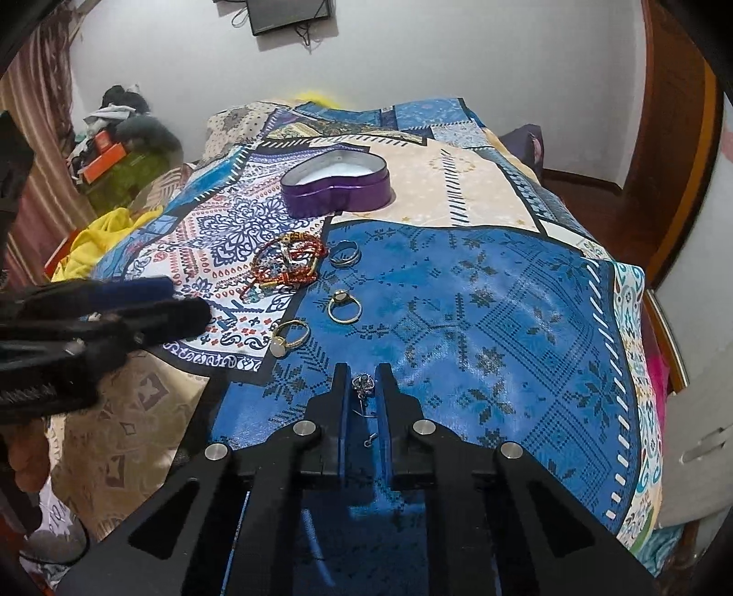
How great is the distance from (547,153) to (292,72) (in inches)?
60.54

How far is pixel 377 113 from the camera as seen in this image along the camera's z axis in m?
0.739

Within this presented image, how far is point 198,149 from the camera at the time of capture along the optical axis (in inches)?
55.08

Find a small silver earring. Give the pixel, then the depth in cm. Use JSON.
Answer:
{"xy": [363, 384], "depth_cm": 12.2}

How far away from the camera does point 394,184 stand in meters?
0.270

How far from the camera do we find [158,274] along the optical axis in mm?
175

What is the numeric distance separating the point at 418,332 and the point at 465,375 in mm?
32

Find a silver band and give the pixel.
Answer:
(346, 253)

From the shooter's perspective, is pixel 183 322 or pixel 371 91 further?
pixel 371 91

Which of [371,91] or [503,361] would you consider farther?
[371,91]

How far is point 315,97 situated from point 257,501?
5.323 ft

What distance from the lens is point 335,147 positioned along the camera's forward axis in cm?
32.7

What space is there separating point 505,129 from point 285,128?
144.5 centimetres

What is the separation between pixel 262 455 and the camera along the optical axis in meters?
0.066

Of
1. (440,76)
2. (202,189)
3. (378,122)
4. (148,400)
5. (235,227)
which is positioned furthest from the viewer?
(440,76)

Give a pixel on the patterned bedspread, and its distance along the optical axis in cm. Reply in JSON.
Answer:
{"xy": [504, 298], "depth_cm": 13.5}

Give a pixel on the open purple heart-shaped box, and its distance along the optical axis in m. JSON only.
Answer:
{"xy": [337, 186], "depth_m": 0.231}

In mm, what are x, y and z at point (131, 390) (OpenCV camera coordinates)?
(-126, 49, 115)

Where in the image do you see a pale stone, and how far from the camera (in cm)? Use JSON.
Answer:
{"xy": [289, 338], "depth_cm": 14.6}

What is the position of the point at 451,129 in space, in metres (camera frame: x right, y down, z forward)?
(0.230, -0.429, 0.573)

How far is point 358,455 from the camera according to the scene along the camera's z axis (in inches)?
4.03

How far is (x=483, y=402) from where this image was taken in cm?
10.7
